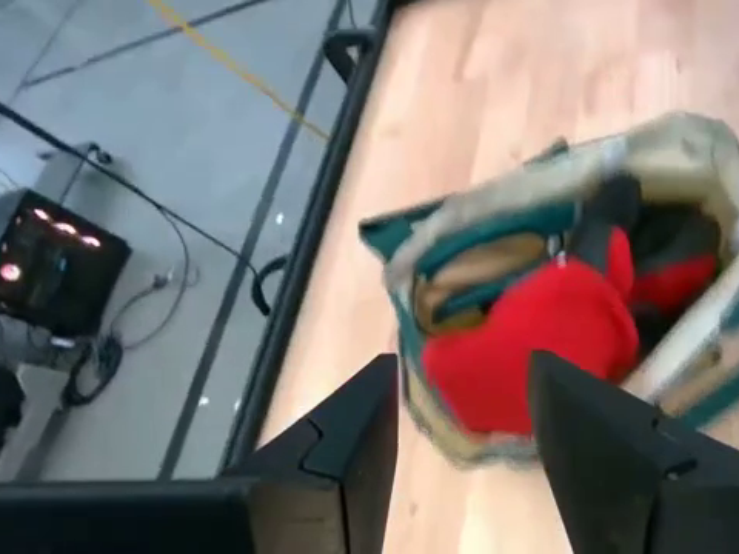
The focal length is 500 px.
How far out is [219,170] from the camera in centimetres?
237.8

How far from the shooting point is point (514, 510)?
1.070ft

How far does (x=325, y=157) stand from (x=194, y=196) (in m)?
1.962

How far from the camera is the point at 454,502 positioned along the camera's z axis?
349mm

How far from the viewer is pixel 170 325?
2.035 meters

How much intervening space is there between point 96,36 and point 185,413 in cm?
372.3

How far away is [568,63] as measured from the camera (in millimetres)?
474

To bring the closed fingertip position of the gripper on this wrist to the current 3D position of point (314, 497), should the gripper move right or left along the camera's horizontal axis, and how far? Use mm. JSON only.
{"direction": "left", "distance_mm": 25}

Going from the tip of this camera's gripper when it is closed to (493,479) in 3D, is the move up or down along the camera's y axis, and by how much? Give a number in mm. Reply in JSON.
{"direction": "down", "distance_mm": 122}

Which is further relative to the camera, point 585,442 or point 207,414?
point 207,414

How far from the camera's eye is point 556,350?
0.210m

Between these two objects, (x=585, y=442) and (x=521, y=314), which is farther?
(x=521, y=314)

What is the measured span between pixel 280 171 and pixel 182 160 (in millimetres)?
731

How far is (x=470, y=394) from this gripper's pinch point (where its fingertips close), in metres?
0.116

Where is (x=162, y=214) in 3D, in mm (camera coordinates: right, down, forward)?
(-972, -294, 2443)

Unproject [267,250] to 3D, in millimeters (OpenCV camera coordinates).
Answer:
(-386, -102, 1947)

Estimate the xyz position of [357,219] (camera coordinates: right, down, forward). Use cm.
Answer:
(-1.1, -6.0, 52.8)

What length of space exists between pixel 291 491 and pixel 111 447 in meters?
2.151

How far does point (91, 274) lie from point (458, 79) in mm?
2203

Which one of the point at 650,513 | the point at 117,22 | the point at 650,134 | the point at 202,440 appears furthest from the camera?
the point at 117,22

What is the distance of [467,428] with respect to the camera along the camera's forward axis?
223mm

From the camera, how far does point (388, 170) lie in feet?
1.765

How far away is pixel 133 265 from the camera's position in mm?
2371

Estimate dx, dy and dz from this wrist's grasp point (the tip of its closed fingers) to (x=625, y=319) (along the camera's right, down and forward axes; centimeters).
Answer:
(9.5, -0.1, 10.4)

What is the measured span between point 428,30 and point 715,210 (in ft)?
1.564

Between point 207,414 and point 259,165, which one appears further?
point 259,165

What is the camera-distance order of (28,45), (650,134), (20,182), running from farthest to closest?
(28,45), (20,182), (650,134)
